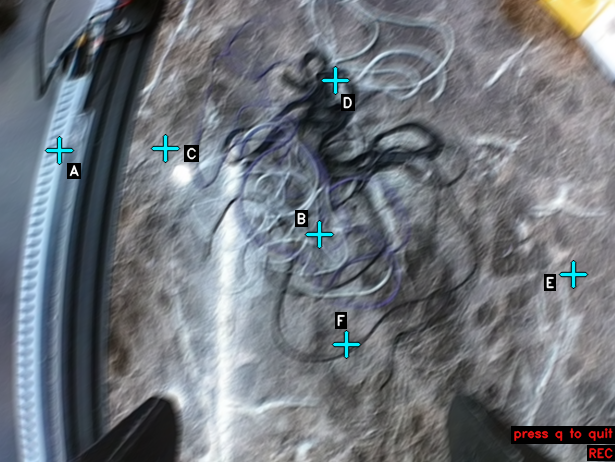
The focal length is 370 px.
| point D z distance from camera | 29.5 centimeters |
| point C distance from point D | 15.7 centimeters |
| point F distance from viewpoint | 24.6 centimeters |
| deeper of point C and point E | point C |
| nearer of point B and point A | point B |
